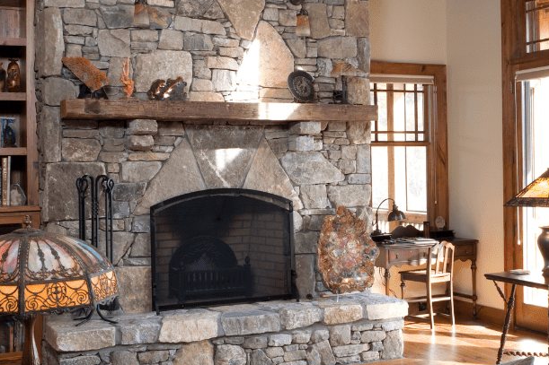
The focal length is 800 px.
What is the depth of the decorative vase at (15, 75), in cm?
574.2
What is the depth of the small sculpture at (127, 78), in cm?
525.0
